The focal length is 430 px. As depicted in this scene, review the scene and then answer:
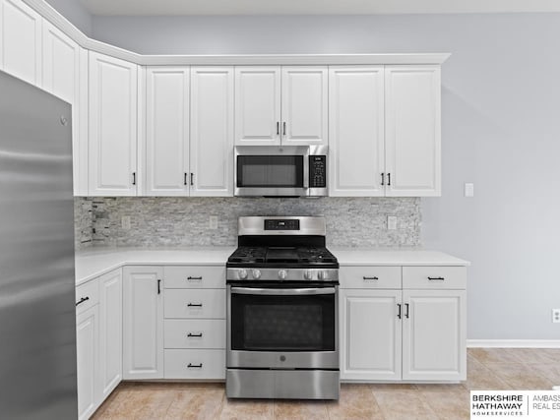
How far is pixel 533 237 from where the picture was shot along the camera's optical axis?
3.65 metres

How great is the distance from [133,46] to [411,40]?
236 centimetres

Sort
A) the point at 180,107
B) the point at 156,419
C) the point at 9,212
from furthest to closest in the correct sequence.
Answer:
1. the point at 180,107
2. the point at 156,419
3. the point at 9,212

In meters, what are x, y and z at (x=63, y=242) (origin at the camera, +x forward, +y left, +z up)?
(1.35, 0.69, -0.10)

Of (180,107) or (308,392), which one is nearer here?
(308,392)

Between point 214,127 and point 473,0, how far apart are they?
7.44ft

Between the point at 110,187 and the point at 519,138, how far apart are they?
3.32 m

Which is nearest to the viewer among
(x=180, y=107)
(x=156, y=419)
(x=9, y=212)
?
(x=9, y=212)

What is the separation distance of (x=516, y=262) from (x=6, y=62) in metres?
3.86

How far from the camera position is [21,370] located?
111 centimetres

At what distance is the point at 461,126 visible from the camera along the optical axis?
3.64 meters

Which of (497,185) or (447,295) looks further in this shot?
(497,185)

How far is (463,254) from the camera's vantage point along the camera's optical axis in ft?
12.0

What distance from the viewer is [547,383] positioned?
302 centimetres

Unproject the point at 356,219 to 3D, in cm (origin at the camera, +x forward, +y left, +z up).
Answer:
(360, -64, -8)

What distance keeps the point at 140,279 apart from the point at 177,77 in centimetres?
155

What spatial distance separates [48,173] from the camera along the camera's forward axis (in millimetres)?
1244

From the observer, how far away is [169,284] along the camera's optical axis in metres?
2.92

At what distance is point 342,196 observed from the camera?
3286 mm

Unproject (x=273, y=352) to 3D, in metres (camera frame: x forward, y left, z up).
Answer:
(2.76, 0.05, -0.92)

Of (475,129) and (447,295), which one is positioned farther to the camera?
(475,129)

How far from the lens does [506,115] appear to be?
3.64 metres

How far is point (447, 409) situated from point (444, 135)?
2.14 meters
